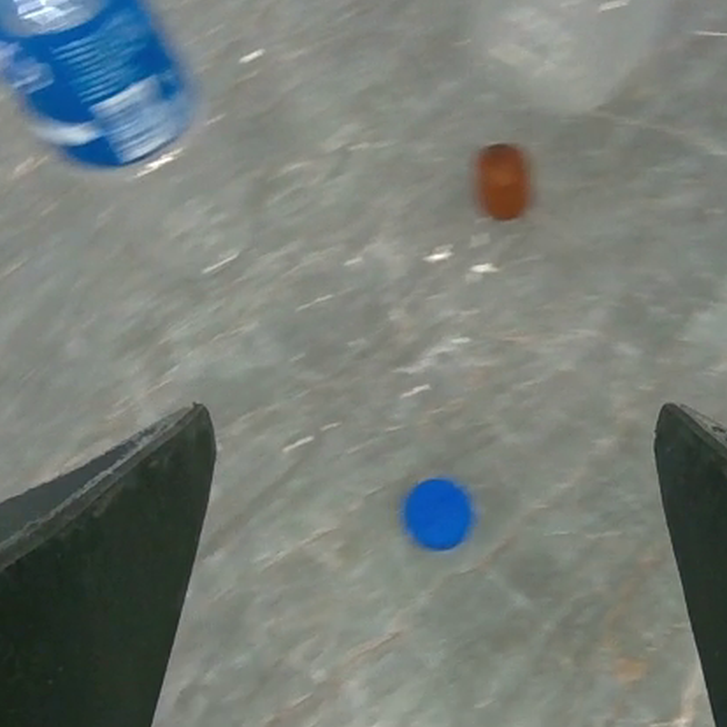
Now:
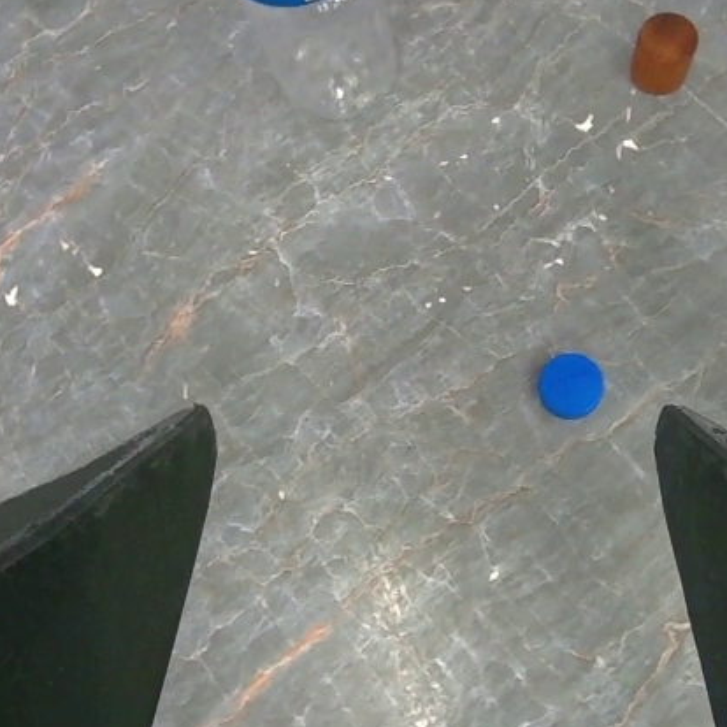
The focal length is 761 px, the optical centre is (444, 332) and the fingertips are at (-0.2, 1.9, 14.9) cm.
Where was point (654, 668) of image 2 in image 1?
out of view
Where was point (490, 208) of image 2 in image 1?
[351, 344]
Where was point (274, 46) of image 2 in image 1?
[141, 216]
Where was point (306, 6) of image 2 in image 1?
[133, 166]
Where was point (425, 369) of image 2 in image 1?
[289, 514]
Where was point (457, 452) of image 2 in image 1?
[324, 601]
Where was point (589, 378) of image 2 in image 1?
[455, 504]
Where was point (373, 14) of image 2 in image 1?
[233, 179]
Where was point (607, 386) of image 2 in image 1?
[478, 511]
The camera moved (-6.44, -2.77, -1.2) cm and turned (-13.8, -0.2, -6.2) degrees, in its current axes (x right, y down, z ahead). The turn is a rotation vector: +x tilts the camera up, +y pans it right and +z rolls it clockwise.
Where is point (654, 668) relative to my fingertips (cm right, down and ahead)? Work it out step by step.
Match in image 1: out of view, so can't triangulate
Estimated depth: about 32.8 cm
Right of the camera = (x - centre x) * depth / focal length = (654 - 444) * 32.8 / 761 = 9.1 cm
Down from the camera = (y - centre y) * depth / focal length = (668 - 332) * 32.8 / 761 = 14.5 cm
From the fingertips = (right, down, depth) - fingertips = (9.1, 14.5, 32.8) - (-0.2, 1.9, 14.9) = (9.3, 12.6, 17.9) cm
Between the fingers? no
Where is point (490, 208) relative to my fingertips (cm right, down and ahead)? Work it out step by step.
Match in image 1: (351, 344)
Lens distortion: small
Without the rotation = (351, 344) rotated by (13.8, 0.2, 6.2) degrees = (361, 148)
Shift in x = 361 - 490 = -129 px
Pixels from centre = 361 - 444 = -83 px
Depth = (focal length * move right - pixels from centre * move ahead) / shift = (761 * (-6.44) - (-83) * (-1.2)) / (-129) = (-4900.84 - 99.6) / (-129) = -5000.44 / (-129) = 38.8 cm
Right of the camera = (x - centre x) * depth / focal length = (490 - 444) * 38.8 / 761 = 2.3 cm
Down from the camera = (y - centre y) * depth / focal length = (208 - 332) * 38.8 / 761 = -6.3 cm
From the fingertips = (right, down, depth) - fingertips = (2.3, -6.3, 38.8) - (-0.2, 1.9, 14.9) = (2.5, -8.2, 23.9) cm
Between the fingers? no
